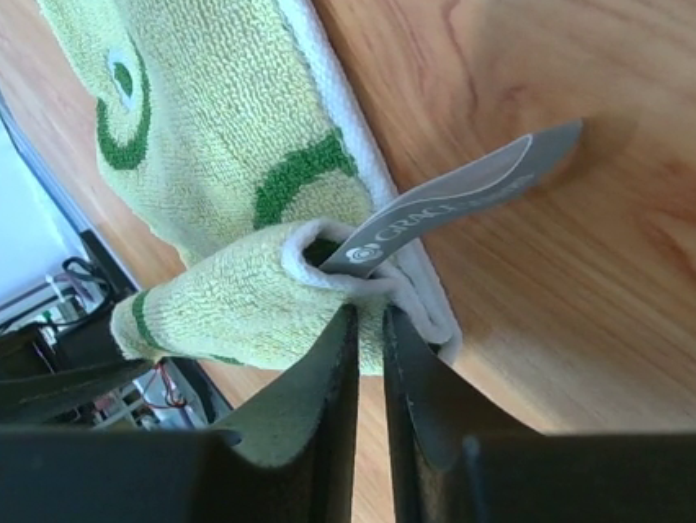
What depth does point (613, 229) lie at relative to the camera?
90 mm

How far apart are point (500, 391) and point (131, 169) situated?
130 mm

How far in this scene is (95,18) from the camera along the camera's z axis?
0.593 ft

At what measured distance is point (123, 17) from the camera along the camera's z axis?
15.9cm

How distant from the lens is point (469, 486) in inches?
1.56

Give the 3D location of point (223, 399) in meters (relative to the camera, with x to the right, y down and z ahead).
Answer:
(-0.088, 0.098, 0.458)

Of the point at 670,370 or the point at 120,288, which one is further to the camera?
the point at 120,288

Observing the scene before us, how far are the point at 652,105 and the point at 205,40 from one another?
9.5cm

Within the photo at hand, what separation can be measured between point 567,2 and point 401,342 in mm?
66

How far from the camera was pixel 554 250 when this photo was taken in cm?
10.2

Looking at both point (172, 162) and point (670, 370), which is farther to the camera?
point (172, 162)

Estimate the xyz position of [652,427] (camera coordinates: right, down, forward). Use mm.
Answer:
(51, 28, 105)

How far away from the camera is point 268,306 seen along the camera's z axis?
147 millimetres

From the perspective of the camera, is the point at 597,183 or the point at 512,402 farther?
the point at 512,402

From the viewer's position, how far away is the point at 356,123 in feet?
0.402

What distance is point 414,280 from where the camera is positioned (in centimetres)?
13.2

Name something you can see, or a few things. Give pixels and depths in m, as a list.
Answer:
- grey tag (468,198): 0.102 m
